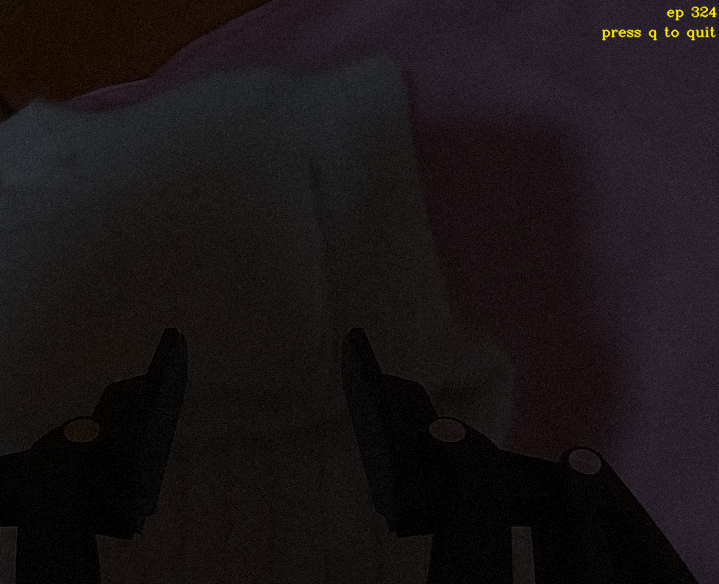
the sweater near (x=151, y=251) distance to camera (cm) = 18.4
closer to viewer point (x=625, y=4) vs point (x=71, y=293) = point (x=71, y=293)
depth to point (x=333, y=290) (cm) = 16.6
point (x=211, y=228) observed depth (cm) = 18.4
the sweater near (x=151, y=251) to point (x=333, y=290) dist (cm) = 8.1
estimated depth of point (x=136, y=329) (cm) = 16.9
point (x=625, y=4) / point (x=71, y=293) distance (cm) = 34.8
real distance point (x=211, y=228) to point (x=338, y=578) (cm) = 14.1
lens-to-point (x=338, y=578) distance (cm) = 13.5
